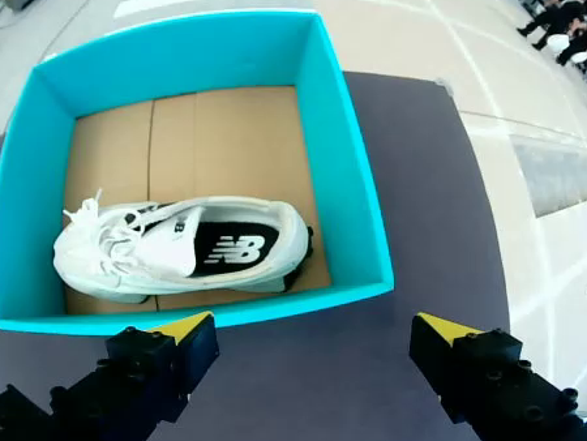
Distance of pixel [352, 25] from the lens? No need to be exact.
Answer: 5 feet.
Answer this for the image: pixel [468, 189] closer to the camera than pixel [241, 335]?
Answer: No.
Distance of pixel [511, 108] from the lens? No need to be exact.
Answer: 5 feet.
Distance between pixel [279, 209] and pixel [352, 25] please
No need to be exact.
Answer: 6 feet.
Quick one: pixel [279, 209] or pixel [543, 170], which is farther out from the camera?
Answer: Pixel [543, 170].
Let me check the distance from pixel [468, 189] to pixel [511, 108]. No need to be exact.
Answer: 7 feet.
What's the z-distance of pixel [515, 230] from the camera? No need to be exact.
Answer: 4 feet.
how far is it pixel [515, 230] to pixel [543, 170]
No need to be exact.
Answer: 3 feet.
